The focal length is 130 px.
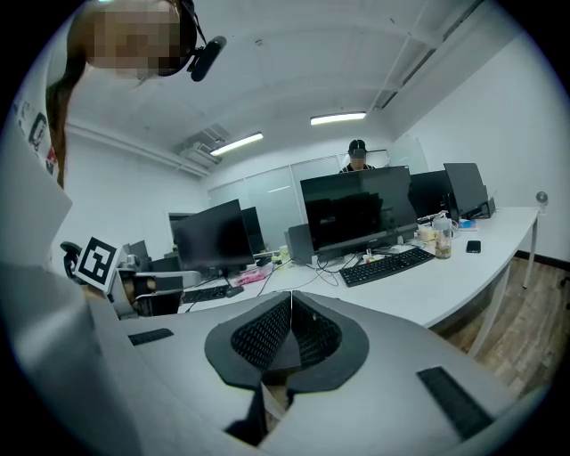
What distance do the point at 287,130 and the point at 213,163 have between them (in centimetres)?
215.6

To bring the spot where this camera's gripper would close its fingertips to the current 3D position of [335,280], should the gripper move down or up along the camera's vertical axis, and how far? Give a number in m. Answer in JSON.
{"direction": "down", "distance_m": 0.169}

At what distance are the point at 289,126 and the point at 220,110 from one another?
167.0 cm

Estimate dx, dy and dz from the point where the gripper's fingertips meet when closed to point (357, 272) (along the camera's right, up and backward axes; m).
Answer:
(0.282, -0.130, -0.406)

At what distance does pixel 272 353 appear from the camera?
75 mm

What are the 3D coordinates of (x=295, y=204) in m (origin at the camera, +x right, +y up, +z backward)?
(0.093, 0.554, -3.121)

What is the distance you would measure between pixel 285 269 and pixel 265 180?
2.798 metres

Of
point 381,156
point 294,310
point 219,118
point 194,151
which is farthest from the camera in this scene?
point 381,156

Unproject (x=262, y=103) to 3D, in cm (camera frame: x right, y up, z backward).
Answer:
(-61.0, 261.2, -219.9)

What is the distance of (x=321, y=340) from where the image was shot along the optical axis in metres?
0.068

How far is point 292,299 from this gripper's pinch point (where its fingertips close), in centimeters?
1.1

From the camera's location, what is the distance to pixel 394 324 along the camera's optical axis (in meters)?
0.054

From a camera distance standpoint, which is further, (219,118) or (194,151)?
(194,151)

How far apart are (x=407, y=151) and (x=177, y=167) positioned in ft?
17.008

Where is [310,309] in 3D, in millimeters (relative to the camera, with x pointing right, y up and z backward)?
(13, -54, -81)

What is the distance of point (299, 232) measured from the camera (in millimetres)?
772

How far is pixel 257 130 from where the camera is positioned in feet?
9.935

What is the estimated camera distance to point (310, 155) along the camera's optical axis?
299.5cm

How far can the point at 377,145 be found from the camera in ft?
9.162

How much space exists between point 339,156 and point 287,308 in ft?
11.643

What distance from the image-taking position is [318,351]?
0.068 m

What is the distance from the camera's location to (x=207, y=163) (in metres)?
3.065

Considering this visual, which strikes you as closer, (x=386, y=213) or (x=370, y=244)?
(x=386, y=213)

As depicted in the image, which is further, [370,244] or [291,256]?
[291,256]

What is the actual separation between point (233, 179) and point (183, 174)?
4.497ft

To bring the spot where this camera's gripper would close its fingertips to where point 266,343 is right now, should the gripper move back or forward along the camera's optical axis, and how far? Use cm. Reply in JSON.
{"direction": "back", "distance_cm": 3.3}

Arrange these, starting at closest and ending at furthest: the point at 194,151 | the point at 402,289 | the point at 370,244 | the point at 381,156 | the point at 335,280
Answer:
the point at 402,289
the point at 335,280
the point at 370,244
the point at 194,151
the point at 381,156
